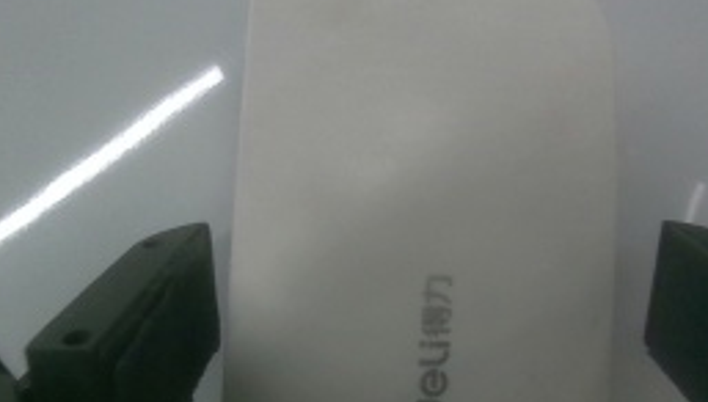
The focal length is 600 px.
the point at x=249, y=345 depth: 0.085 metres
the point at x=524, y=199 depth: 0.090 metres
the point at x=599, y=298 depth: 0.088 metres
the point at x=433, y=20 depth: 0.095 metres
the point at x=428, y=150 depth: 0.091 metres
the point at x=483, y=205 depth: 0.090 metres
